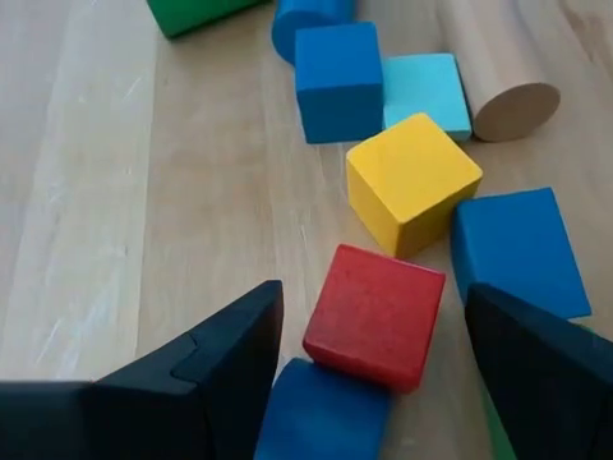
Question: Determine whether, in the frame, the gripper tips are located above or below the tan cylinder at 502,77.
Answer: below

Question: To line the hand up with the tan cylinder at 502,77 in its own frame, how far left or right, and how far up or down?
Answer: right 4.5cm; up 5.8cm

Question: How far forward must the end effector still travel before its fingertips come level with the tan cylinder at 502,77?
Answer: ~5.1cm

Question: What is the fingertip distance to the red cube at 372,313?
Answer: ~0.6cm

